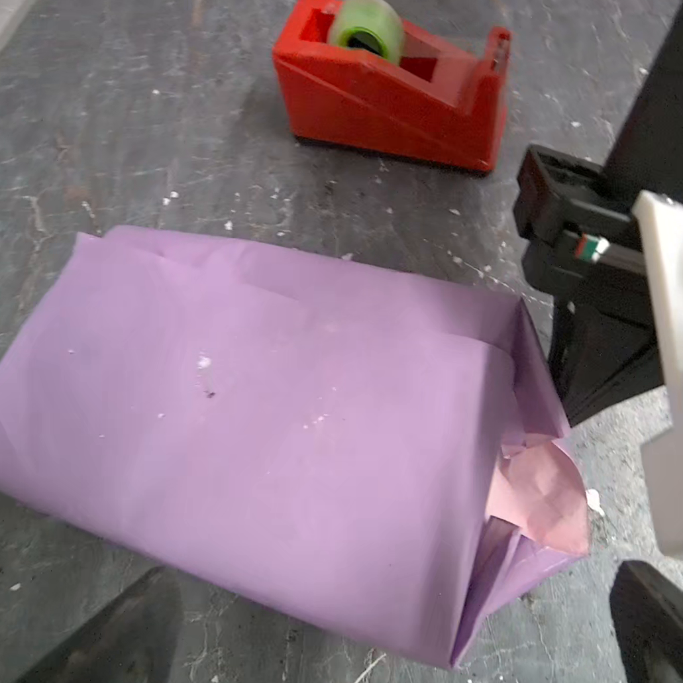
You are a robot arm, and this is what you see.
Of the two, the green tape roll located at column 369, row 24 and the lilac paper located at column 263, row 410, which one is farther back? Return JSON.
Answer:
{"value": "green tape roll"}
